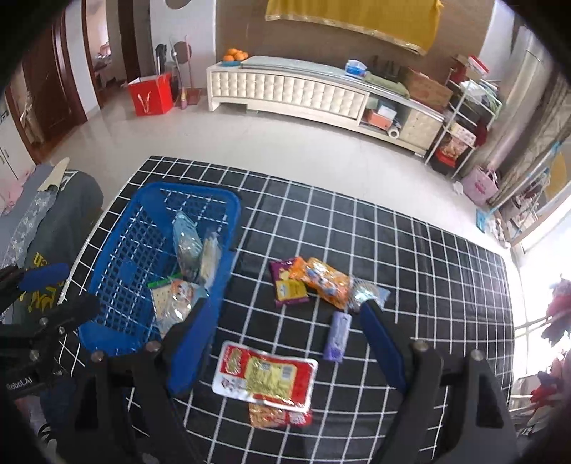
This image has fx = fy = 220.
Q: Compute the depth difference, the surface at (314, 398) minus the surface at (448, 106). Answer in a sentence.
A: My estimate is -73 cm.
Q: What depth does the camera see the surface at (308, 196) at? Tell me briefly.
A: Maybe 46 cm.
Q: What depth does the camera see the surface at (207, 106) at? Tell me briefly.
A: Somewhere near 147 cm.
